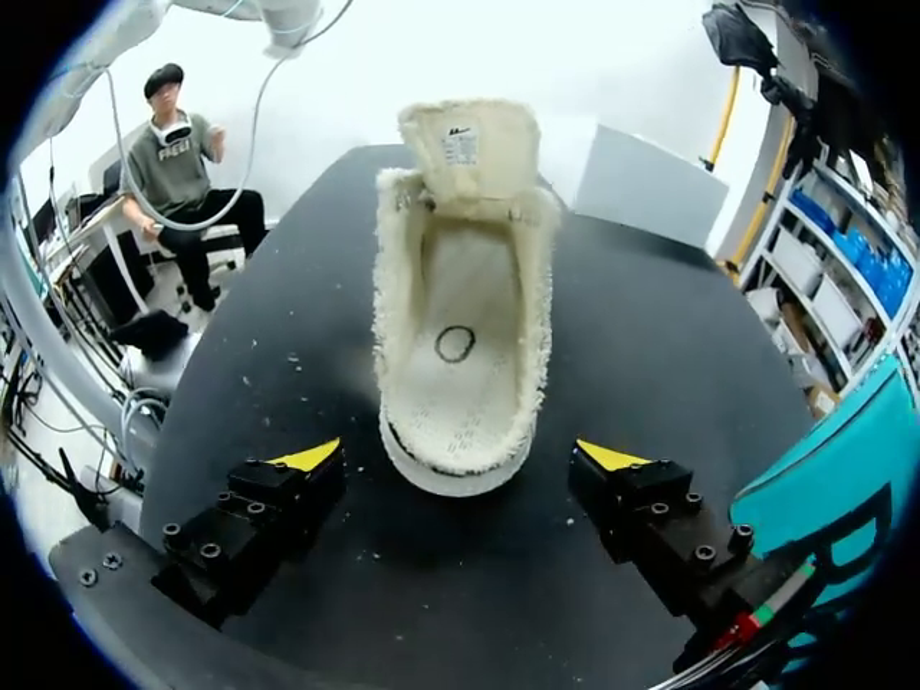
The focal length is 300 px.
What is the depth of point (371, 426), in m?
0.153
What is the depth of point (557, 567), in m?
0.111
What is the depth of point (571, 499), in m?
0.135
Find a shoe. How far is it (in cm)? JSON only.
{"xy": [470, 410], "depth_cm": 15.2}
